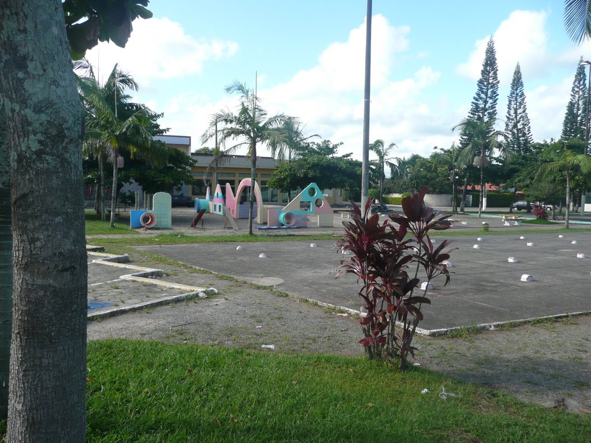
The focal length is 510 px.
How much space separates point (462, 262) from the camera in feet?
42.5

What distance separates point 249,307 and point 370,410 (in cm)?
386

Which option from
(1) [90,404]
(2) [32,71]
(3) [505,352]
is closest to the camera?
(2) [32,71]

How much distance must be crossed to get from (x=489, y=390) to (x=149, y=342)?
10.9 ft

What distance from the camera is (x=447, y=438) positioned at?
335 cm

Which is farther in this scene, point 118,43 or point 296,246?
point 296,246

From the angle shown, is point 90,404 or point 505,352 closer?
point 90,404

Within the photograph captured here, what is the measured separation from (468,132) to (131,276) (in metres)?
41.5

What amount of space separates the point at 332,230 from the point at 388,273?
2068 cm

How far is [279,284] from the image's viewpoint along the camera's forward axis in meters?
9.45

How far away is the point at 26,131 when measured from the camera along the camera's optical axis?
215 cm

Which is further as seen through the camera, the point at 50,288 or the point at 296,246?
the point at 296,246

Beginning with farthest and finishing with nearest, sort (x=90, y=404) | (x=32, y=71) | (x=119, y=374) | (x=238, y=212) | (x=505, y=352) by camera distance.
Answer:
(x=238, y=212) > (x=505, y=352) > (x=119, y=374) > (x=90, y=404) > (x=32, y=71)

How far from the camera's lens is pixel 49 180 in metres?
2.16

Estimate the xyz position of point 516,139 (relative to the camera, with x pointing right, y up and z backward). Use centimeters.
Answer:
(2522, 937, -5791)

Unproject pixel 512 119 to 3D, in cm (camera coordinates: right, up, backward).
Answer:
(2458, 1162, -5762)

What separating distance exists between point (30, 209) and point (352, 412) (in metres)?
2.56

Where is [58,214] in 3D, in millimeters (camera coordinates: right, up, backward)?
(-1022, 31, -2191)

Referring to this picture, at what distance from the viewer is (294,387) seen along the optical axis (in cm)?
404

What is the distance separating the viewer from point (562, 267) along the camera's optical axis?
1239 centimetres

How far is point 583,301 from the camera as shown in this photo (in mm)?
8297

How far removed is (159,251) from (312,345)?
9779 millimetres

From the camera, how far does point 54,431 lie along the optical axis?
2307mm
